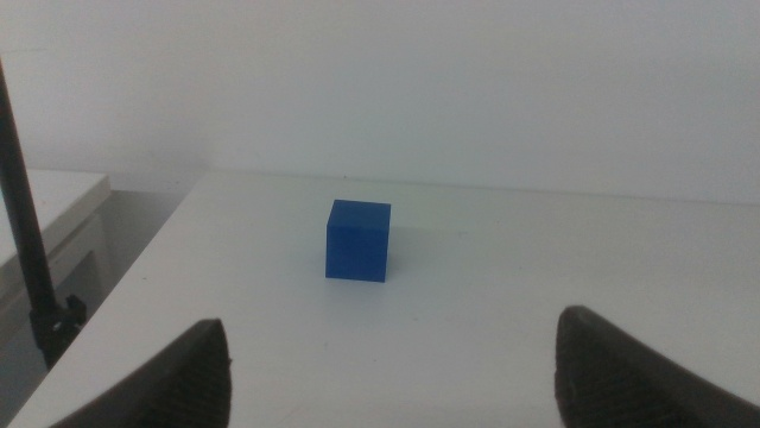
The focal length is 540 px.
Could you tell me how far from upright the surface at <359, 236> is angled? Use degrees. 5
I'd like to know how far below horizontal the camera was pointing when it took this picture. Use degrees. 27
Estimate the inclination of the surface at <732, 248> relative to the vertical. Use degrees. 90
